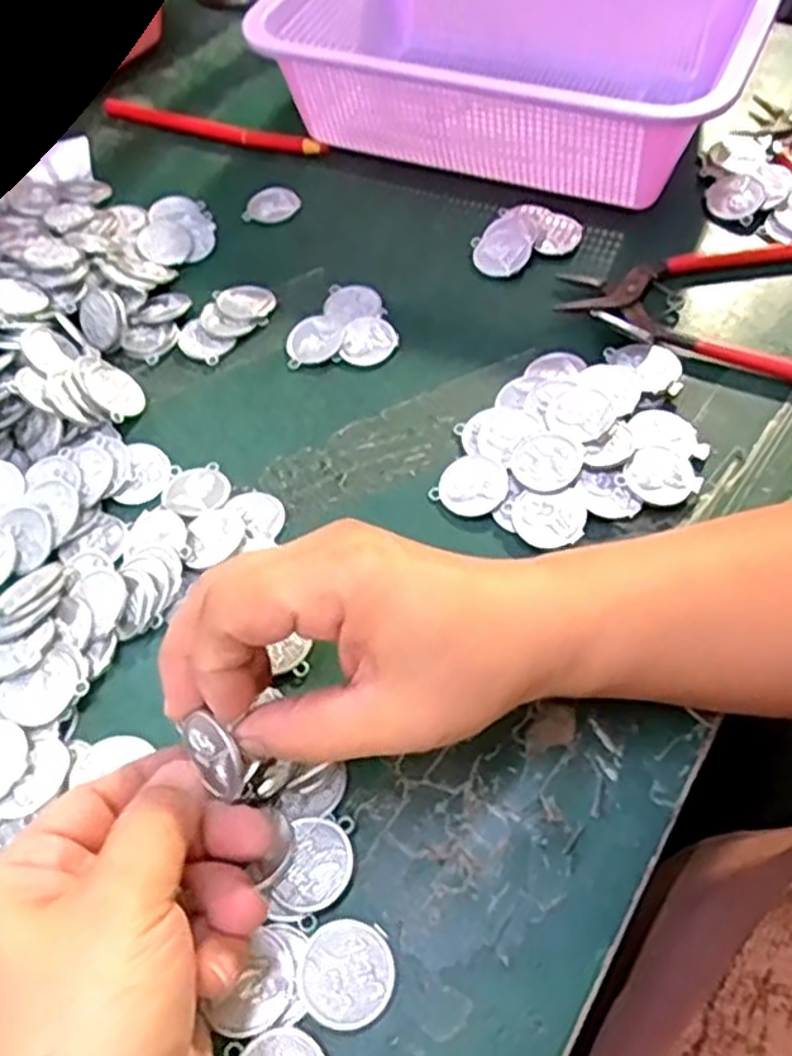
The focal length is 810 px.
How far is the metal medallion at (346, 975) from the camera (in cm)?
25.1
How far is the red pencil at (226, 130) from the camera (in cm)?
51.3
